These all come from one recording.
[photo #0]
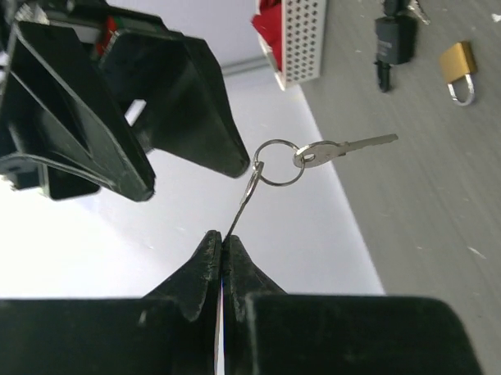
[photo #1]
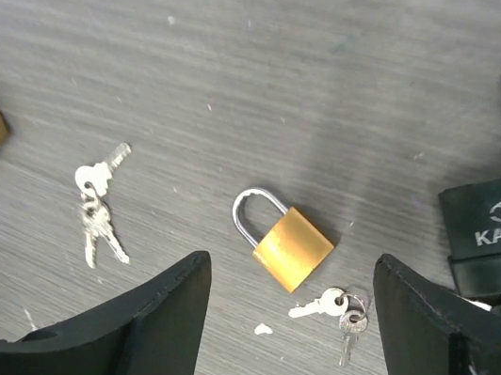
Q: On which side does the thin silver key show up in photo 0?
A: Right
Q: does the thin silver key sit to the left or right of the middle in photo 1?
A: Left
